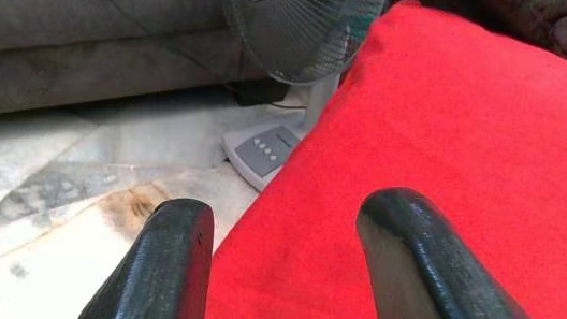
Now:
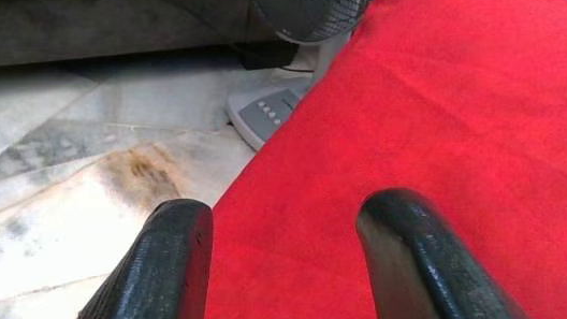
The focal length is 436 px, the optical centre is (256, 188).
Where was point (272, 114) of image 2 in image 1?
[268, 150]
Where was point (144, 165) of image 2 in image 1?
[144, 204]
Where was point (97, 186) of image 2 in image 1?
[98, 226]
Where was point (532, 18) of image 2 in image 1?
[510, 70]
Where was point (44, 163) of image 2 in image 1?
[46, 206]
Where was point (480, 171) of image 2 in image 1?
[471, 216]
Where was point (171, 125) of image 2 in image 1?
[170, 164]
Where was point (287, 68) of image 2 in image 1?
[280, 104]
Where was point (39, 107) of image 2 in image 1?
[40, 151]
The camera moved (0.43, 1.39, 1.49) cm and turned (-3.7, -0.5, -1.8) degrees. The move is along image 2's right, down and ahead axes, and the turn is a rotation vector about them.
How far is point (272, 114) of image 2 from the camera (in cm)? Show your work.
Same point in image 1: (268, 150)
Lens distortion: small
With the camera's turn undone = (268, 150) rotated by (3.7, 0.5, 1.8) degrees = (274, 122)
Shift in y = 122 - 114 = 8 px, too small to triangulate
Depth ≈ 80.9 cm
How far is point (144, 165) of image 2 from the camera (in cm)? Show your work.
Same point in image 1: (144, 204)
Lens distortion: small
With the camera's turn undone = (144, 204) rotated by (3.7, 0.5, 1.8) degrees = (148, 172)
Shift in y = 172 - 165 = 7 px, too small to triangulate
Depth ≈ 76.1 cm
